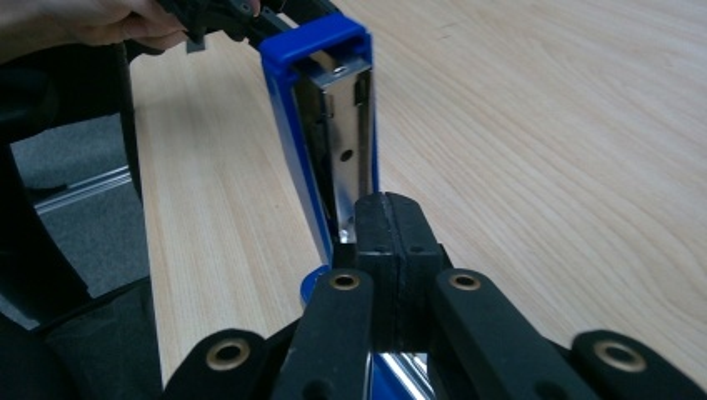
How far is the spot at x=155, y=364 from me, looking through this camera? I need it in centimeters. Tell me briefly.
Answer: The spot at x=155, y=364 has a depth from the camera of 23.5 centimeters.
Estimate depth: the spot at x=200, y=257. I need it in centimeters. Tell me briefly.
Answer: The range from the camera to the spot at x=200, y=257 is 21.0 centimeters.
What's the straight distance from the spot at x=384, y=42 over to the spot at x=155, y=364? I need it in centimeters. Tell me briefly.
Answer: Going straight from the spot at x=384, y=42 to the spot at x=155, y=364 covers 33.6 centimeters.
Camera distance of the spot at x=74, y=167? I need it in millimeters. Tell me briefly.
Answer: The spot at x=74, y=167 appears at a camera distance of 1282 millimeters.
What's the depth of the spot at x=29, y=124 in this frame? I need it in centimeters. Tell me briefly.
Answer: The distance between the lens and the spot at x=29, y=124 is 26.3 centimeters.
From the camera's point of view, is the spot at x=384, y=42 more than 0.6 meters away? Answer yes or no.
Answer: no
